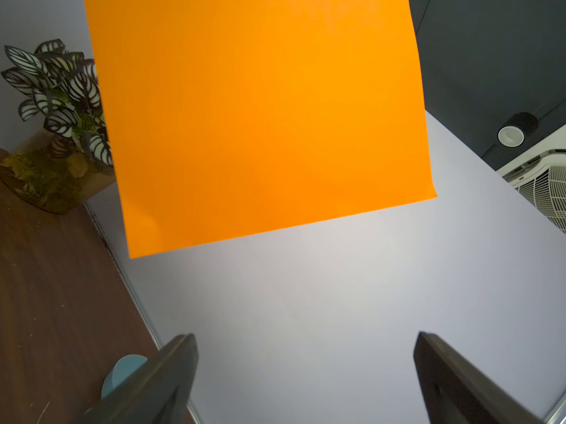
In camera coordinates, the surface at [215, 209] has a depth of 154 millimetres.
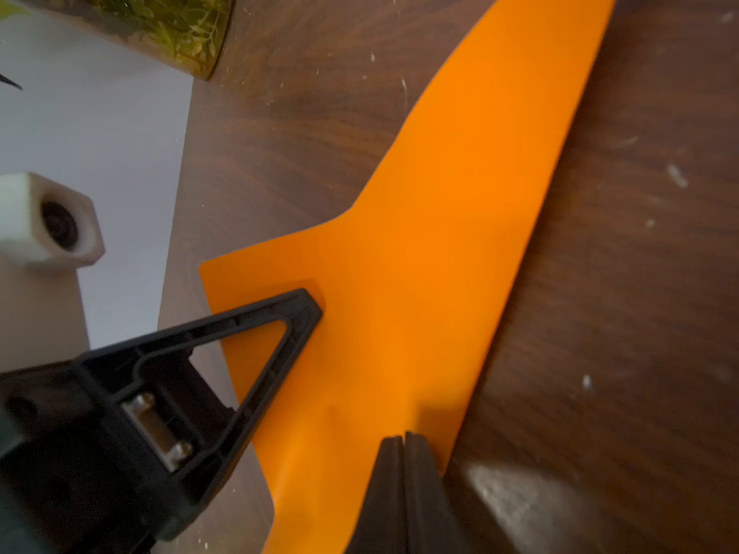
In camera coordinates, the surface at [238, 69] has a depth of 290 millimetres.
